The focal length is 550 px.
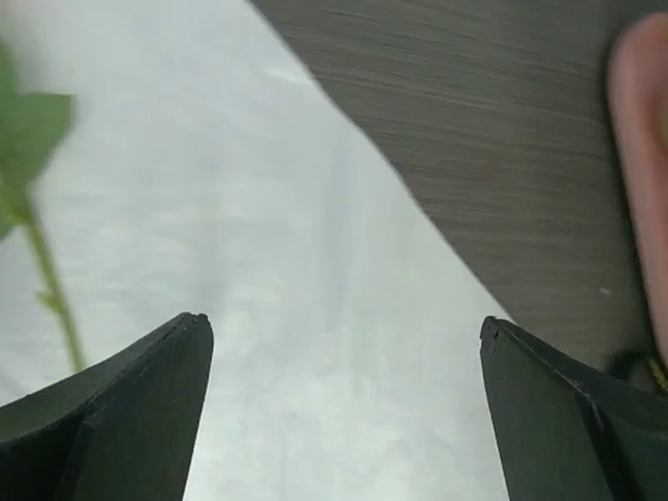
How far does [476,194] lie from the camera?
0.445 m

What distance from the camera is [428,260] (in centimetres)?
41.8

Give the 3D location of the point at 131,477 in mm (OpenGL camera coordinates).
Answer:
(-35, -40, -97)

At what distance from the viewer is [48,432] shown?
7.4 cm

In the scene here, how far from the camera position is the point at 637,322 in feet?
1.668

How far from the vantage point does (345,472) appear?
36.9 cm

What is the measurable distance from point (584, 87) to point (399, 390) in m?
0.342

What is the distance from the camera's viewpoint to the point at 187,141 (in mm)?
354

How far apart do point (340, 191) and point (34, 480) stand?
1.102 ft

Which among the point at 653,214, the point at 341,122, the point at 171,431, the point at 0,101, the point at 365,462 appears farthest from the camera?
the point at 653,214

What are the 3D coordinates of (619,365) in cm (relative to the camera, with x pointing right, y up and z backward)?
(26.0, -10.5, -48.5)

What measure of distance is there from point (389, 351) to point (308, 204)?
12.0cm

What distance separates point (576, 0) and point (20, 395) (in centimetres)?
56.1

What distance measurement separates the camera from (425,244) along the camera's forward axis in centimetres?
41.8

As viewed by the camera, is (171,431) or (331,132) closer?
(171,431)

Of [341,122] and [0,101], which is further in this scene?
[341,122]

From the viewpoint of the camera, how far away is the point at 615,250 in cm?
50.7

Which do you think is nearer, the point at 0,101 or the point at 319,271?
the point at 0,101

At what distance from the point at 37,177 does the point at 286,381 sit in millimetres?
191

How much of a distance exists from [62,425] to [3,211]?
0.882 ft

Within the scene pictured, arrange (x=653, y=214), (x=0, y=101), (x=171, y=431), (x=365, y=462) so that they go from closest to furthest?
(x=171, y=431) → (x=0, y=101) → (x=365, y=462) → (x=653, y=214)

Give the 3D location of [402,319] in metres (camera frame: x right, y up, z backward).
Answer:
(0.050, -0.051, -0.402)

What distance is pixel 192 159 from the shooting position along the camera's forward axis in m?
0.354
